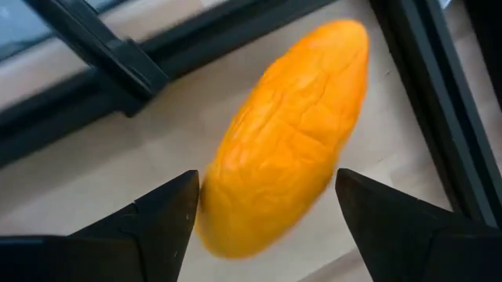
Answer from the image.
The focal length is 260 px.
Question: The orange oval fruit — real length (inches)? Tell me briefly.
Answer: around 4.3 in

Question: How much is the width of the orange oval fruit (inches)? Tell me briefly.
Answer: About 1.7 in, judging by the image.

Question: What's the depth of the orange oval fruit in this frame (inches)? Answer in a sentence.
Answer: Its depth is about 3.8 in.

